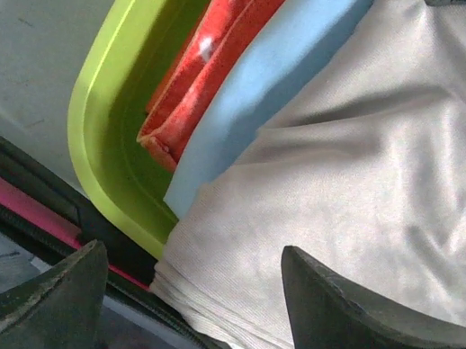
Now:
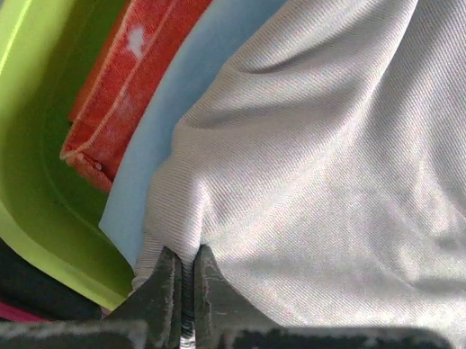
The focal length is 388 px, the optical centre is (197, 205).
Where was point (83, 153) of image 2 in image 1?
[155, 136]
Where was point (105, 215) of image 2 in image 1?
[169, 192]
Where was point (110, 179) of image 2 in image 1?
[175, 161]
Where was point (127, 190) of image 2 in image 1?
[187, 168]
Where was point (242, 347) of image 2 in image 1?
on the gripper
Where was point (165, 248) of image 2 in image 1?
moved
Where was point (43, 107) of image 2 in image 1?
[127, 99]
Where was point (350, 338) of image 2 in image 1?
on the gripper
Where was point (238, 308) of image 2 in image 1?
on the gripper
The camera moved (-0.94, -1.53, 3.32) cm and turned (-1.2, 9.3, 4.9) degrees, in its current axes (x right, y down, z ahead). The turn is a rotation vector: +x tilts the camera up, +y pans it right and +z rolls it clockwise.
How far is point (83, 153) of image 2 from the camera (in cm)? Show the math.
In image 1: (155, 136)
Lens distortion: small
Corrected for the turn = (155, 136) rotated by (1.2, -9.3, -4.9) degrees = (83, 132)
Disparity in y = 132 - 153 = -21 px
Pixels from centre = 132 - 205 = -73 px
Depth = (focal length * move down - pixels from centre * move ahead) / disparity = (388 * (-1.53) - (-73) * 3.32) / (-21) = (-593.64 - (-242.36)) / (-21) = -351.28 / (-21) = 16.7 cm
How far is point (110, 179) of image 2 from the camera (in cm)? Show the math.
In image 1: (175, 161)
Lens distortion: small
Corrected for the turn = (175, 161) rotated by (1.2, -9.3, -4.9) degrees = (106, 156)
Disparity in y = 156 - 179 = -23 px
Pixels from centre = 156 - 205 = -49 px
Depth = (focal length * move down - pixels from centre * move ahead) / disparity = (388 * (-1.53) - (-49) * 3.32) / (-23) = (-593.64 - (-162.68)) / (-23) = -430.96 / (-23) = 18.7 cm
